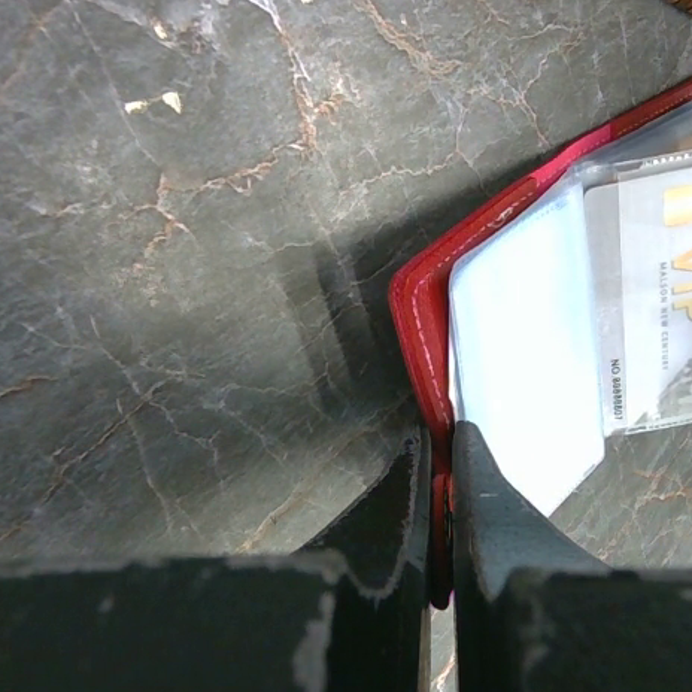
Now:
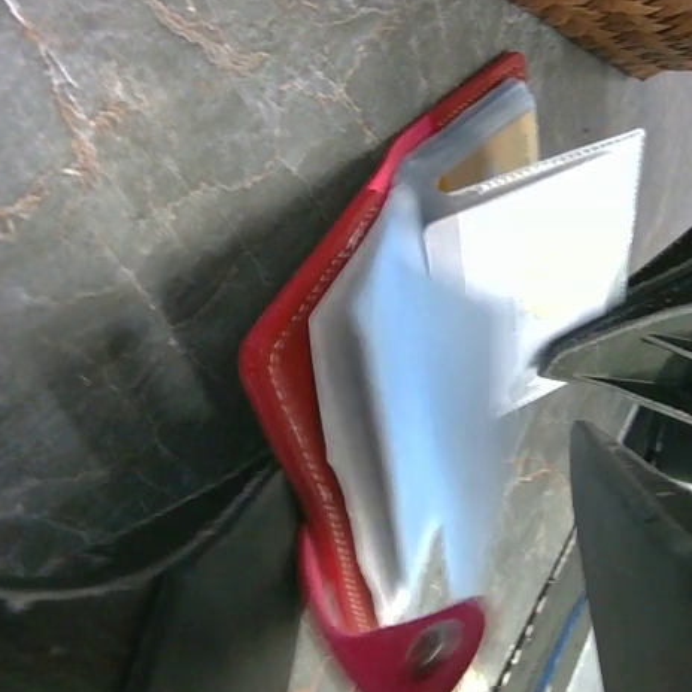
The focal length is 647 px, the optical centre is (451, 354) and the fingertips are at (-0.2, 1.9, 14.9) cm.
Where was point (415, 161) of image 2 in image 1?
[583, 164]
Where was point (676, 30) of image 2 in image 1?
out of view
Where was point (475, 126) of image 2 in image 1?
[649, 137]
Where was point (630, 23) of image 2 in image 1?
out of view
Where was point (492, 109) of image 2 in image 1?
[670, 124]
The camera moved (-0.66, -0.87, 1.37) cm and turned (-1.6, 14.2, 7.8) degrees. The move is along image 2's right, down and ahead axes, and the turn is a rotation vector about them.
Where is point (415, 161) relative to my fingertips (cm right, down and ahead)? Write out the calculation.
Same point in image 1: (583, 164)
Lens distortion: small
Without the rotation = (583, 164) rotated by (1.6, -14.2, -7.8) degrees = (394, 142)
Disparity in x = 394 - 415 = -21 px
Pixels from centre = 394 - 451 = -57 px
Depth = (focal length * move right - pixels from centre * move ahead) / disparity = (647 * (-0.66) - (-57) * 1.37) / (-21) = (-427.02 - (-78.09)) / (-21) = -348.93 / (-21) = 16.6 cm
Right of the camera = (x - centre x) * depth / focal length = (415 - 451) * 16.6 / 647 = -0.9 cm
Down from the camera = (y - centre y) * depth / focal length = (161 - 354) * 16.6 / 647 = -5.0 cm
From the fingertips = (right, down, depth) - fingertips = (-0.9, -5.0, 16.6) - (-0.2, 1.9, 14.9) = (-0.7, -6.9, 1.7) cm
Between the fingers? no
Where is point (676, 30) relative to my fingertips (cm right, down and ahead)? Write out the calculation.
Same point in image 1: out of view, so can't triangulate
Depth ~ 22.1 cm
Right of the camera = (x - centre x) * depth / focal length = (676 - 451) * 22.1 / 647 = 7.7 cm
Down from the camera = (y - centre y) * depth / focal length = (30 - 354) * 22.1 / 647 = -11.1 cm
From the fingertips = (right, down, depth) - fingertips = (7.7, -11.1, 22.1) - (-0.2, 1.9, 14.9) = (7.9, -13.0, 7.2) cm
Between the fingers? no
